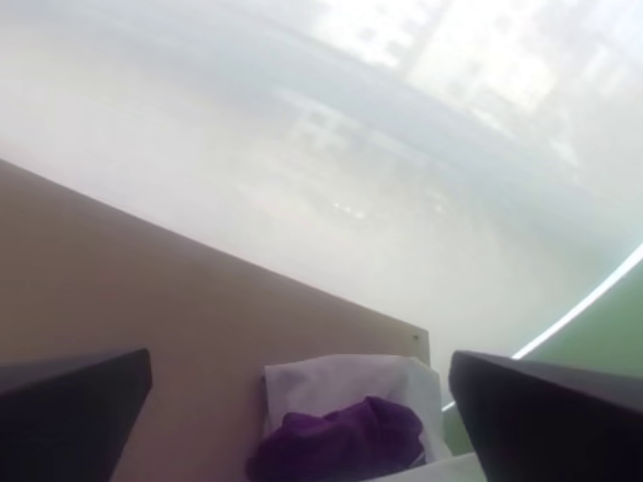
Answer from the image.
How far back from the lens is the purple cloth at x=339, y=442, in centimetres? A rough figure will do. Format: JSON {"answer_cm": 32}
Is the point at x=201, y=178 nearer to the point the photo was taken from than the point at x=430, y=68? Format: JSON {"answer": false}
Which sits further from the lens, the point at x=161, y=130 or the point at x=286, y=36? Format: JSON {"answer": "point at x=161, y=130"}
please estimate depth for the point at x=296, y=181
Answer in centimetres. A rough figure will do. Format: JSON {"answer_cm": 66}
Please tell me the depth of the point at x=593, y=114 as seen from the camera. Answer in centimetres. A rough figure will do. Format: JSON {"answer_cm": 55}
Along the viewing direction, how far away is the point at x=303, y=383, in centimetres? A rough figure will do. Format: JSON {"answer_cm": 46}
